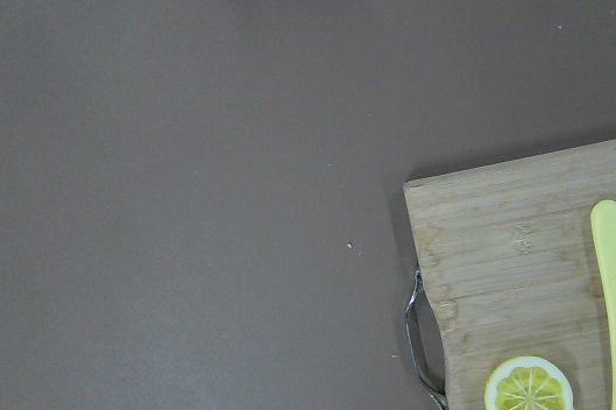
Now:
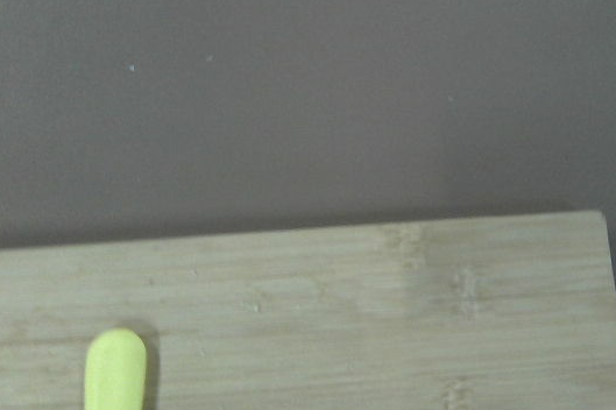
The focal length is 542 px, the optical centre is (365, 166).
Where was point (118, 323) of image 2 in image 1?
[598, 196]
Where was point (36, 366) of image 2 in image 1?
[555, 226]
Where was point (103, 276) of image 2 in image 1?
[585, 170]
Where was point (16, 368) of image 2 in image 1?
[543, 229]
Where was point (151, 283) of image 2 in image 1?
[615, 171]
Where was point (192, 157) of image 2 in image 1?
[612, 86]
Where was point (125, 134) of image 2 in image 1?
[565, 76]
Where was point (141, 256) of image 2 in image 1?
[606, 156]
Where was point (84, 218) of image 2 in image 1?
[548, 135]
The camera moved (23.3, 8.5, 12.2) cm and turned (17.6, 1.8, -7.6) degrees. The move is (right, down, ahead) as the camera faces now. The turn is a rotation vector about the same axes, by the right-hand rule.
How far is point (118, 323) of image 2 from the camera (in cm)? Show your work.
Same point in image 1: (598, 196)
Lens distortion: small
Without the rotation = (598, 196) rotated by (-17.6, -1.8, 7.6) degrees = (577, 402)
Shift in x = 577 - 118 = 459 px
Pixels from centre = 577 - 365 = 212 px
Depth = (focal length × move right - pixels from centre × move ahead) / shift = (542 × 23.3 - 212 × 12.2) / 459 = (12628.6 - 2586.4) / 459 = 10042.2 / 459 = 21.9 cm
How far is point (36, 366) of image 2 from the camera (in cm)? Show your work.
Same point in image 1: (555, 226)
Lens distortion: small
Without the rotation = (555, 226) rotated by (-17.6, -1.8, 7.6) degrees = (531, 431)
Shift in x = 531 - 36 = 495 px
Pixels from centre = 531 - 365 = 166 px
Depth = (focal length × move right - pixels from centre × move ahead) / shift = (542 × 23.3 - 166 × 12.2) / 495 = (12628.6 - 2025.2) / 495 = 10603.4 / 495 = 21.4 cm
